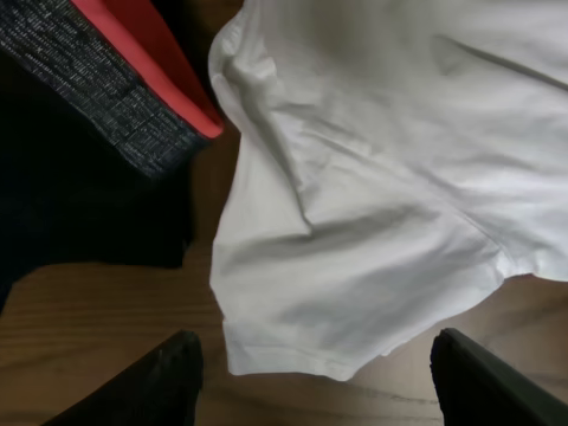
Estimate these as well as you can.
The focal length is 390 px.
Which way, and how far, should the hand shift sideways to be centered on the white cloth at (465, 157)? A rough figure will do.
Right: 9 cm
I need the approach-axis distance from the fingertips to the white cloth. A rough figure will do.
Around 15 cm
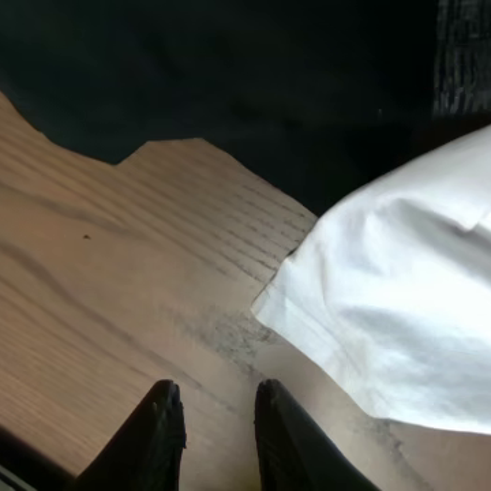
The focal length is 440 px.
Which way, and how far, should the hand shift sideways to be centered on the white cloth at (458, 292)? A rough figure will do.
Right: 10 cm
I need the approach-axis distance from the fingertips to the white cloth. A rough figure will do.
Around 9 cm
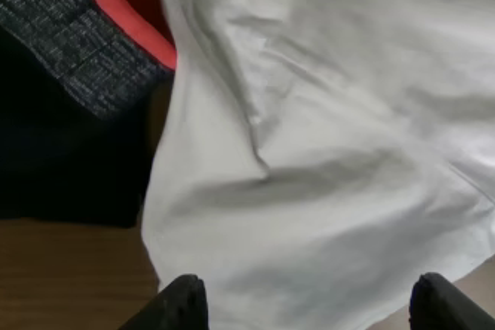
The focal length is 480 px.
Which way, and how far, should the hand shift sideways to be centered on the white cloth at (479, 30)? A rough figure will do.
Right: 8 cm
I need the approach-axis distance from the fingertips to the white cloth. A rough figure will do.
Around 15 cm
